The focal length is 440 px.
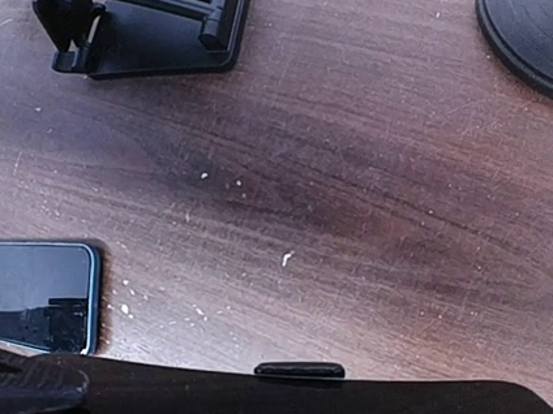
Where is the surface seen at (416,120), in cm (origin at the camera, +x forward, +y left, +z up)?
(21.9, -7.2, 4.5)

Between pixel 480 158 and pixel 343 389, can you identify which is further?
pixel 480 158

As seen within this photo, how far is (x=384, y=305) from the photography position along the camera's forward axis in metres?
0.206

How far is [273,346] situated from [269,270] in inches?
1.56

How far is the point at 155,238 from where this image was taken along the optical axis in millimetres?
247

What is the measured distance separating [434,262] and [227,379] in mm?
125

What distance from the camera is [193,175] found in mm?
248

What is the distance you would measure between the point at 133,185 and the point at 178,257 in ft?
0.179

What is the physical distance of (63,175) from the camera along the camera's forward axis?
278 mm

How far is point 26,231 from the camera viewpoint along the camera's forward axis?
0.916 feet

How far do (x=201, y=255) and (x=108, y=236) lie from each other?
0.214 feet

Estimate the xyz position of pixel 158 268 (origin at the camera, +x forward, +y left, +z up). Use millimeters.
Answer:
(244, 67, -35)

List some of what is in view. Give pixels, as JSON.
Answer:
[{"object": "black folding holder", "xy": [140, 7]}]

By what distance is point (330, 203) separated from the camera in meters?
0.223

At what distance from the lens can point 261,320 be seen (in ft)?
0.727

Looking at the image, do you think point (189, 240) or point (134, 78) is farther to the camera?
point (134, 78)

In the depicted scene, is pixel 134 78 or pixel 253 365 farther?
pixel 134 78

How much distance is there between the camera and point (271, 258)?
226 mm
